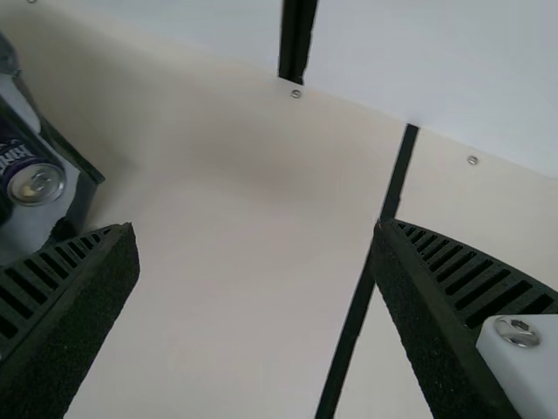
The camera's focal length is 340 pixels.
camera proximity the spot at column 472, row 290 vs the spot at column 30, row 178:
spot at column 472, row 290
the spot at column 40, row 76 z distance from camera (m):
0.469
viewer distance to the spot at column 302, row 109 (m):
0.474
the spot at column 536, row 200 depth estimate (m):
0.444
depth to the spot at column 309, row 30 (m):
0.405
